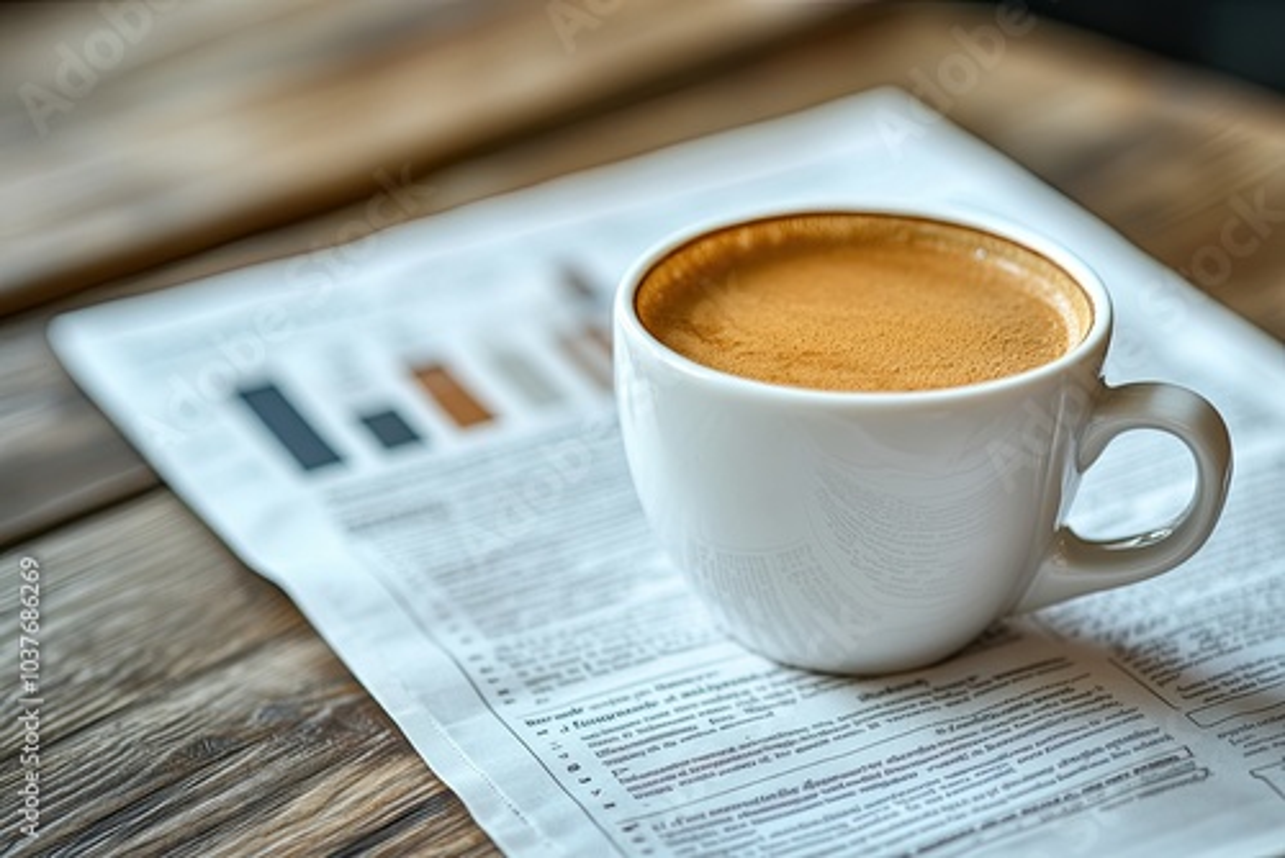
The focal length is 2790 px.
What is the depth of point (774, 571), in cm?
48.0
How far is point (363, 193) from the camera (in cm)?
65.6
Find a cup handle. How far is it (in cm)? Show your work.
Location: (1157, 543)
Edge pixels: (1031, 610), (1201, 399)
Apparent size = sqrt((1201 - 1031)^2 + (610 - 399)^2) = 271 px
True size ≈ 4.7 cm
Depth = focal length * true size / apparent size = 2790 * 4.7 / 271 = 48.4 cm
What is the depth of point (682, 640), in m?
0.511
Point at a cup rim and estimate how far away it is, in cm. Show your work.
Location: (872, 399)
Edge pixels: (615, 306), (1108, 301)
Apparent size = sqrt((1108 - 615)^2 + (306 - 301)^2) = 493 px
True size ≈ 8.7 cm
Depth = focal length * true size / apparent size = 2790 * 8.7 / 493 = 49.2 cm
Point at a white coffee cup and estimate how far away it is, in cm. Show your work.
Location: (893, 486)
Edge pixels: (636, 486), (1227, 481)
Apparent size = sqrt((1227 - 636)^2 + (486 - 481)^2) = 591 px
True size ≈ 10.1 cm
Depth = focal length * true size / apparent size = 2790 * 10.1 / 591 = 47.7 cm
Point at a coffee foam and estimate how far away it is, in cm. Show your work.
Location: (862, 301)
Edge pixels: (636, 296), (1088, 312)
Apparent size = sqrt((1088 - 636)^2 + (312 - 296)^2) = 452 px
True size ≈ 8.1 cm
Depth = focal length * true size / apparent size = 2790 * 8.1 / 452 = 50.0 cm
